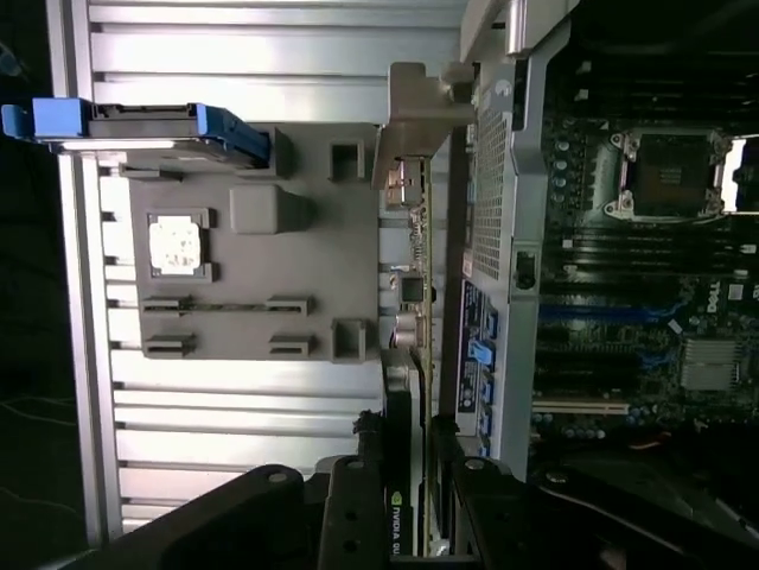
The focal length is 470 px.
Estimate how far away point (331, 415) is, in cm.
44.2
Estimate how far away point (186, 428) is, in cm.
45.1
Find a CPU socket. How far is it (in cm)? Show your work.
Location: (670, 166)
Edges: (619, 172), (720, 179)
Apparent size = sqrt((720 - 619)^2 + (179 - 172)^2) = 101 px
Actual size: about 8.2 cm
Distance from the camera = focal length * actual size / apparent size = 470 * 8.2 / 101 = 38.2 cm
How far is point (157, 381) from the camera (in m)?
0.45
